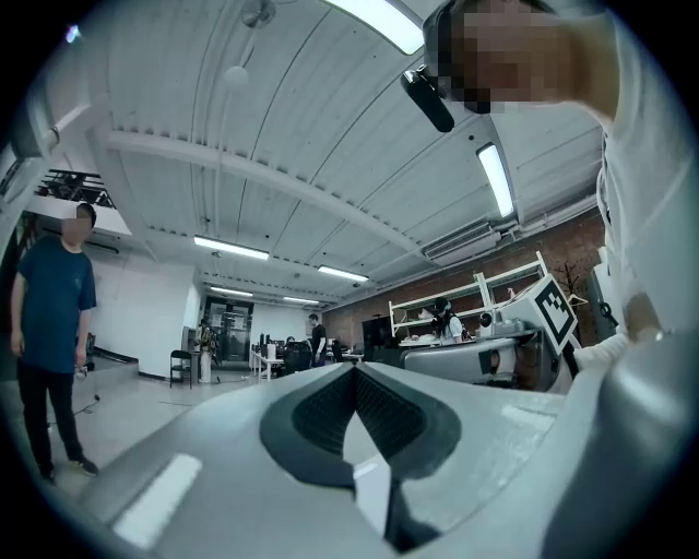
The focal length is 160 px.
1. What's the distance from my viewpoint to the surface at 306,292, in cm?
About 540 cm
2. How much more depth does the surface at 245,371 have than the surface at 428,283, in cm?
About 89 cm
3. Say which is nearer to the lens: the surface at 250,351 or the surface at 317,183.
The surface at 317,183
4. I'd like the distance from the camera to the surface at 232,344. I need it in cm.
About 449 cm
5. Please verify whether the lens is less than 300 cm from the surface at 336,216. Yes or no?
Yes
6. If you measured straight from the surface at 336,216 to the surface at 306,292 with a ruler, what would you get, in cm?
About 355 cm
